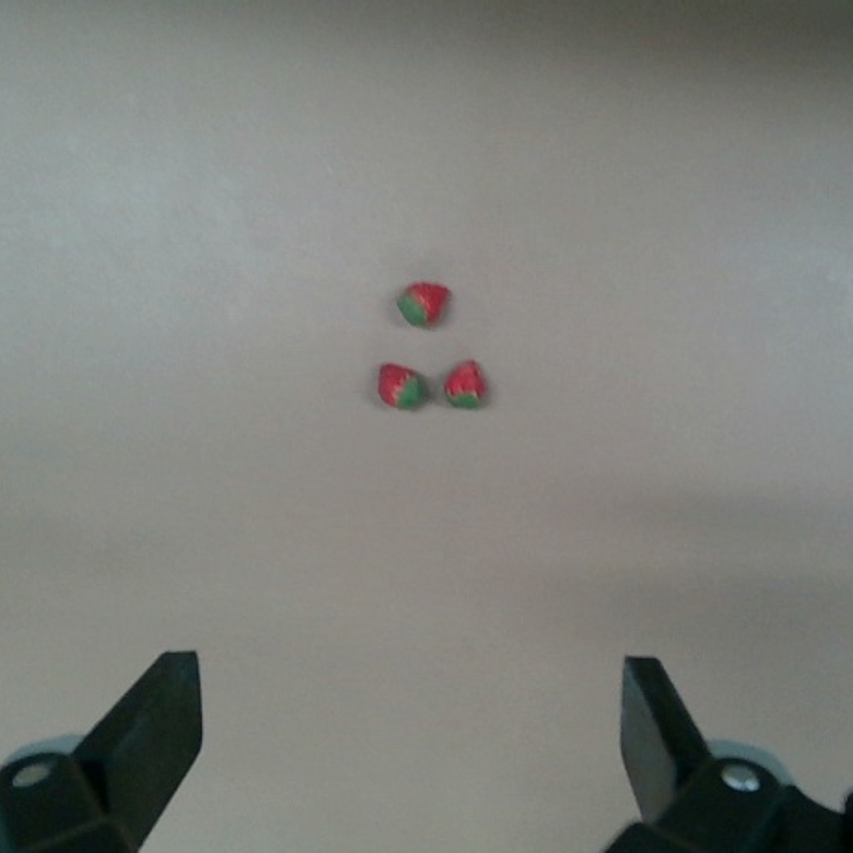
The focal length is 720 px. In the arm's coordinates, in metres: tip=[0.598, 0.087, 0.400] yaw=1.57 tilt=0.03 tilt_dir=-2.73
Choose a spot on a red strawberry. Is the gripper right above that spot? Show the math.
Red strawberry: at (421, 301)
Where the gripper would land: (454, 442)
Gap right in the image ≈ -0.022 m
Gap up in the image ≈ 0.109 m
Image right, in the arm's axes = (cos(yaw), sin(yaw)) = (cos(1.57), sin(1.57)) = (0.001, 1.000)
Image up, in the arm's axes = (-sin(yaw), cos(yaw)) = (-1.000, 0.001)
Move = gap right * image right + gap up * image up = -0.022 * (0.001, 1.000) + 0.109 * (-1.000, 0.001) = (-0.109, -0.022) m
New position = tip + move = (0.598, 0.087) + (-0.109, -0.022) = (0.489, 0.065) m
Distance to move = sqrt((-0.109)^2 + (-0.022)^2) = 0.111 m
Lined up (within 0.02 m)? 0.111 >= 0.02, so no
